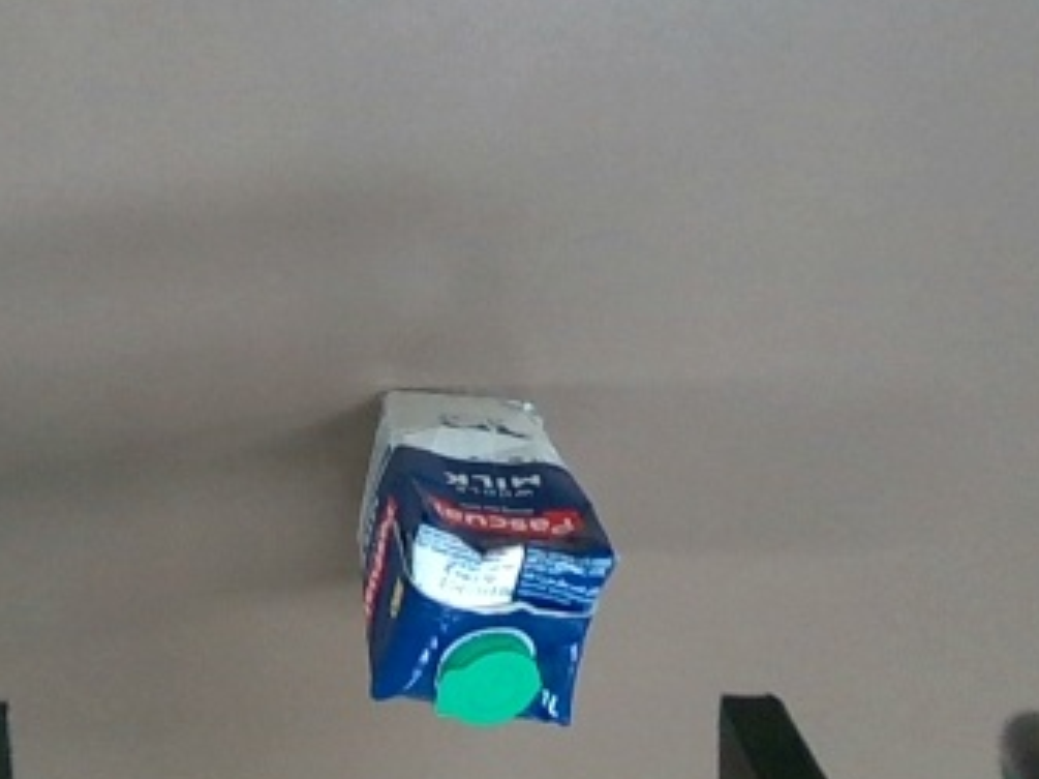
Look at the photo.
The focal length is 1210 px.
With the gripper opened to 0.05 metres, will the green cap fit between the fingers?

yes

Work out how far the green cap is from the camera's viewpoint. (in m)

0.38

